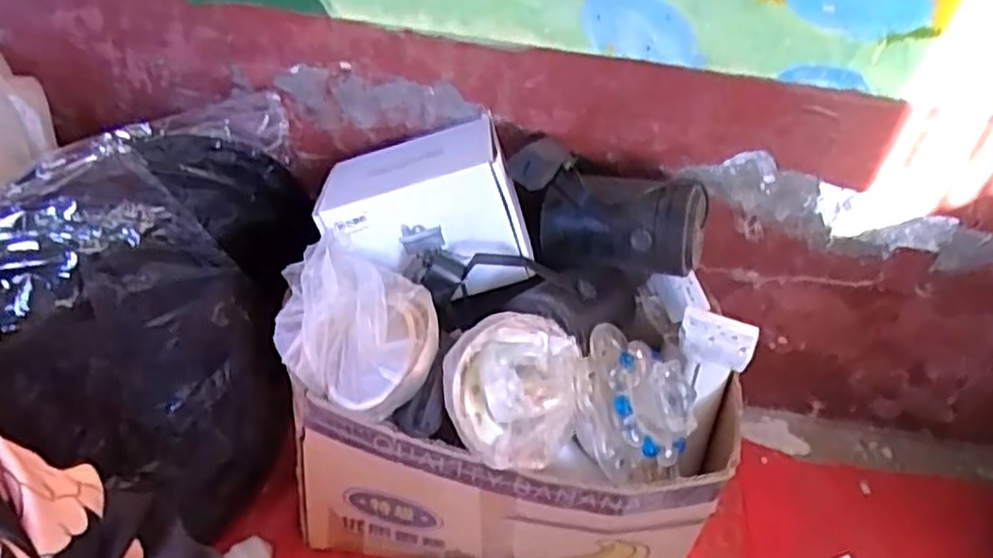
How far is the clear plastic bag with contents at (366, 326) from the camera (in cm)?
66.3
